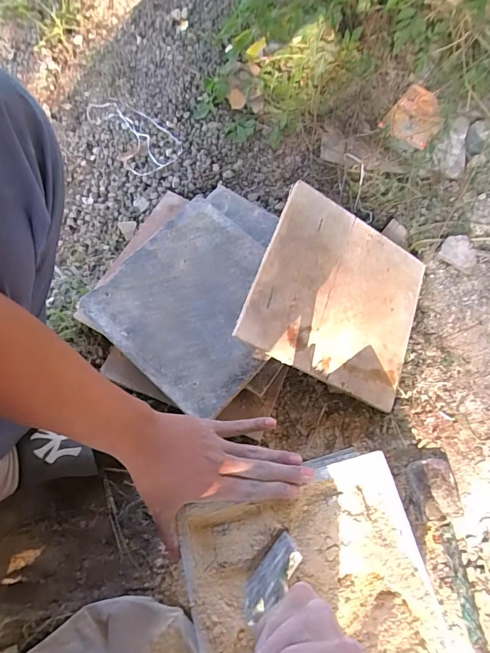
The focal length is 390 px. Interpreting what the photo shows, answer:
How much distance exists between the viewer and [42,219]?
31.4 centimetres

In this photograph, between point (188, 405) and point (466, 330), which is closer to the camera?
point (188, 405)

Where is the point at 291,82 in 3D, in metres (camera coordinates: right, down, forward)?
(0.085, -0.440, 0.710)

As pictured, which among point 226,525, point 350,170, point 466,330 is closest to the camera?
point 226,525

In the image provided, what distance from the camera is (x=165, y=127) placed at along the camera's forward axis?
707 millimetres

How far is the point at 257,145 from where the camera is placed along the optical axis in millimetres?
706

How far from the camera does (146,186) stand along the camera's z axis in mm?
673

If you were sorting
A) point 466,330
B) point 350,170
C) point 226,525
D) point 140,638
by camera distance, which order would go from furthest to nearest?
point 350,170, point 466,330, point 140,638, point 226,525

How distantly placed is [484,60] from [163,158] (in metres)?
0.575

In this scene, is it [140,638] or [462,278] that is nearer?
[140,638]

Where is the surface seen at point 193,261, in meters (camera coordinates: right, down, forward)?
(-0.074, -0.093, 0.569)

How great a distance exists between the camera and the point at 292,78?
715 millimetres

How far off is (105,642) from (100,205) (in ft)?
2.041

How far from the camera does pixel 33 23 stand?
728mm

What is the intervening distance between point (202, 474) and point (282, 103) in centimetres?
64.2

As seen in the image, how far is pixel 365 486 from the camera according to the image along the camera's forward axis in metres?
0.411

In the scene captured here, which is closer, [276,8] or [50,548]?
[50,548]

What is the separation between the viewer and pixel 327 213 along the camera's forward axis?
55.1 cm

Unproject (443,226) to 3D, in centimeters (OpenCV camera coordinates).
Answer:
(32.5, -16.3, 64.4)

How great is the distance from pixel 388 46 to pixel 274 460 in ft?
2.412

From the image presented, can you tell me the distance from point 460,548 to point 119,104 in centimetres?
88.2

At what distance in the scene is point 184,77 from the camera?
0.722 meters

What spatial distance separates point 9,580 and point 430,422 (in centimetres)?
59.8
